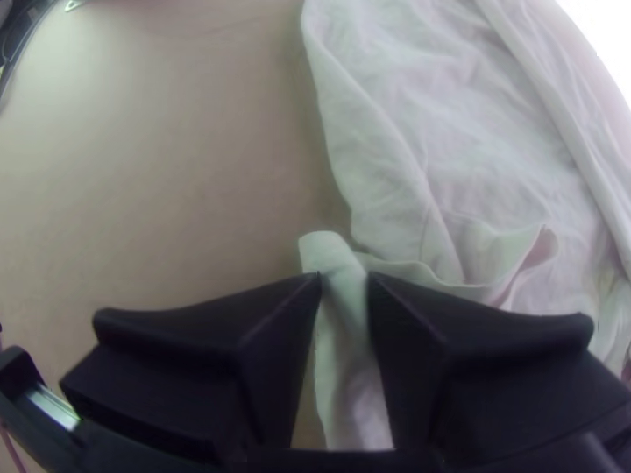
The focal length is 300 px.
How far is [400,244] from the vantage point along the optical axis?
0.407 feet

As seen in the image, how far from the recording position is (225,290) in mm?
130

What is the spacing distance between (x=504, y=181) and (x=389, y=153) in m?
0.073

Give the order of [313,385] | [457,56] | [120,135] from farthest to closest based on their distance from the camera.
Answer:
[457,56] → [120,135] → [313,385]

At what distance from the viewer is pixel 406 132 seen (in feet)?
0.458

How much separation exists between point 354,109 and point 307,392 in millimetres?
131

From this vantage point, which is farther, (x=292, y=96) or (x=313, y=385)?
(x=292, y=96)

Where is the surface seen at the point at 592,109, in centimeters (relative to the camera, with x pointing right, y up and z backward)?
(29.0, 12.5, -19.3)

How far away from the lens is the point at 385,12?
0.559ft

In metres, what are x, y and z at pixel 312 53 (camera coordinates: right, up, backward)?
(-0.004, 0.103, -0.149)

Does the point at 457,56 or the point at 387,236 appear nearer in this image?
the point at 387,236

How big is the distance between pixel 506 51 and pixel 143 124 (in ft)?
0.926

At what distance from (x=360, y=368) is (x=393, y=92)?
0.136 meters

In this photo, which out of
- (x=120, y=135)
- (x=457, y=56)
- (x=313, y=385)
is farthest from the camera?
(x=457, y=56)

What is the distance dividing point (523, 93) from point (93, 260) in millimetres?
306

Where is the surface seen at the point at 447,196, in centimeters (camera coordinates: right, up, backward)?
(6.4, 1.9, -13.6)

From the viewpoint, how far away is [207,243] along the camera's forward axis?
0.133 m

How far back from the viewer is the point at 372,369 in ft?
0.367

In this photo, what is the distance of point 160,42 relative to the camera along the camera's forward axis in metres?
0.156

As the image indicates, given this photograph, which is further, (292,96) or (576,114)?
(576,114)

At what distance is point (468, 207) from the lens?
0.136 m

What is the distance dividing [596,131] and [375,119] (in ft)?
0.840

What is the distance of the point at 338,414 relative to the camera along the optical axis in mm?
112
